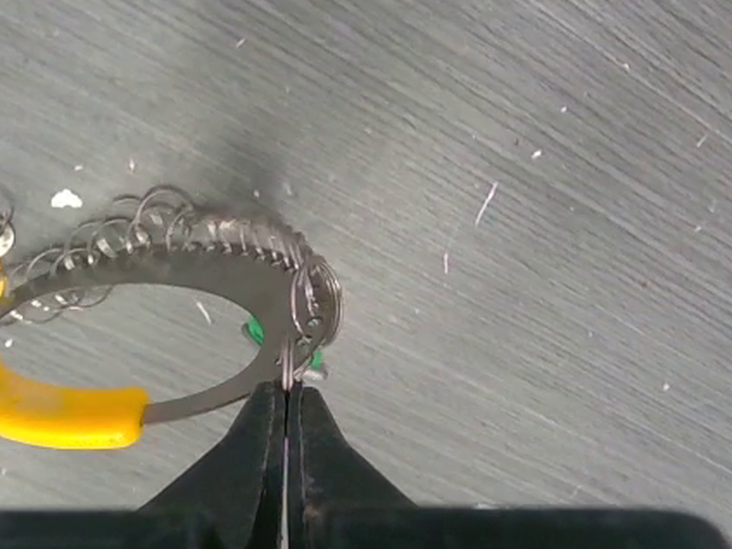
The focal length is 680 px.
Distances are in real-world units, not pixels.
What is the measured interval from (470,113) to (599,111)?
0.157 feet

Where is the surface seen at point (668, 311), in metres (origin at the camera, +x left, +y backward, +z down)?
(-0.124, -0.292, 0.016)

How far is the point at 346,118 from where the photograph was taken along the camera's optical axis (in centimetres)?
24.1

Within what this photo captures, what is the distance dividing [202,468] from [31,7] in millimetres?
183

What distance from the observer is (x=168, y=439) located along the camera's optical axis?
0.894 ft

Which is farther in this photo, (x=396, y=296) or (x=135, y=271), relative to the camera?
(x=396, y=296)

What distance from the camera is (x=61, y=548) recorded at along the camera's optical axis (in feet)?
0.102

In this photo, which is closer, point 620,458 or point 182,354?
point 182,354

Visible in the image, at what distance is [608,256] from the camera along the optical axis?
0.278 meters

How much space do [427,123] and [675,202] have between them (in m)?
0.104

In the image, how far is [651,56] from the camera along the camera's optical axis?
252mm

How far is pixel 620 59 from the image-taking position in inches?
9.88

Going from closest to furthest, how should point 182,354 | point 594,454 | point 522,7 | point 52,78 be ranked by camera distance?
point 52,78 → point 522,7 → point 182,354 → point 594,454

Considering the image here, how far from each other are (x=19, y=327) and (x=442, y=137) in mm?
173

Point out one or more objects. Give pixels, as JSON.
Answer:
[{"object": "keyring", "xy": [195, 232]}]

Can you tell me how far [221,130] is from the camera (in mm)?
234

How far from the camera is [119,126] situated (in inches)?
8.96

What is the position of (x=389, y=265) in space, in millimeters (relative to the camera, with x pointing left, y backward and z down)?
(-8, -263, -3)
